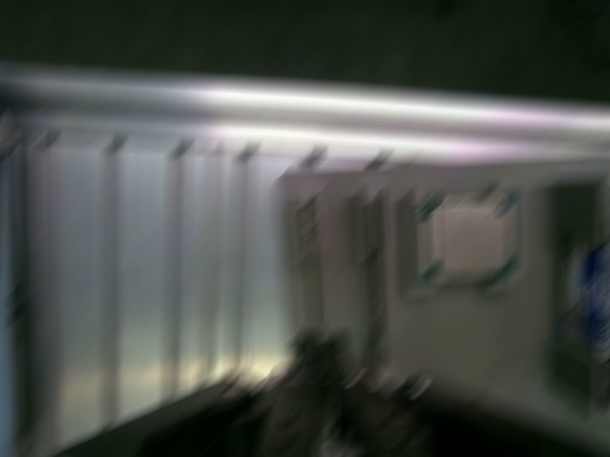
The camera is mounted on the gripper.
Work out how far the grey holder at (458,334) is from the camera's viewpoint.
Around 23 centimetres
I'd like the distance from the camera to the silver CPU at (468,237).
Around 21 centimetres
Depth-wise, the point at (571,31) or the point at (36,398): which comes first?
The point at (36,398)
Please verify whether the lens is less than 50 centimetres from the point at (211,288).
Yes
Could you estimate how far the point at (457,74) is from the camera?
Around 104 centimetres
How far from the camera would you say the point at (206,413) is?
Around 9 centimetres
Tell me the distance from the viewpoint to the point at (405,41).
Around 103 centimetres
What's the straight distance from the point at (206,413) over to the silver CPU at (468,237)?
Around 17 centimetres
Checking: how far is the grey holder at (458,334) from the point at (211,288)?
Around 15 centimetres
